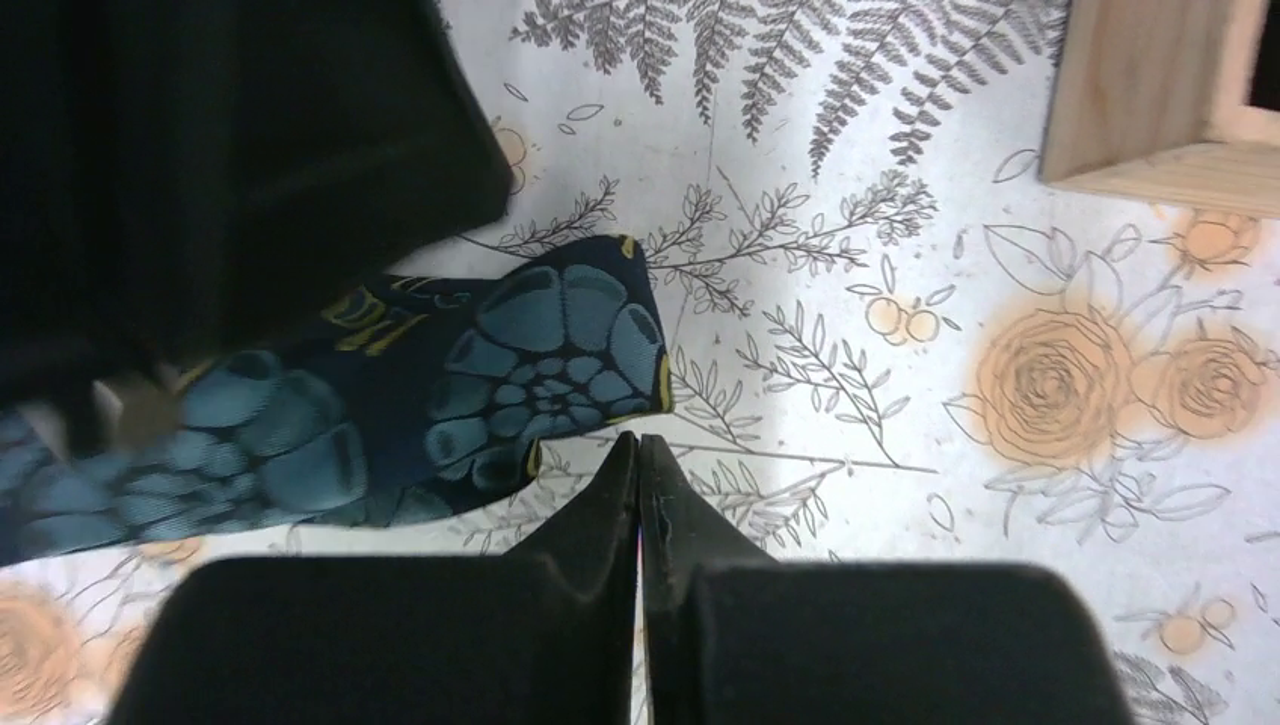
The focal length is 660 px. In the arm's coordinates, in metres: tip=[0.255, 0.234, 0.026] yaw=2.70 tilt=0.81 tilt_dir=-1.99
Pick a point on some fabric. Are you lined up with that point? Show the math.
Fabric: pixel (370, 423)
Spot straight below the gripper: (645, 435)
Error right in the picture ≈ -0.046 m
Error up in the picture ≈ 0.011 m
Picture right, in the arm's axes = (cos(yaw), sin(yaw)) = (cos(2.70), sin(2.70)) = (-0.904, 0.427)
Picture up, in the arm's axes = (-sin(yaw), cos(yaw)) = (-0.427, -0.904)
Move = error right · picture right + error up · picture up = -0.046 · (-0.904, 0.427) + 0.011 · (-0.427, -0.904) = (0.037, -0.030) m
Target = tip + move = (0.255, 0.234) + (0.037, -0.030) = (0.292, 0.204) m
Distance to move = √(0.037² + (-0.030)²) = 0.048 m
Lined up (within 0.02 m)? 0.048 ≥ 0.02, so no
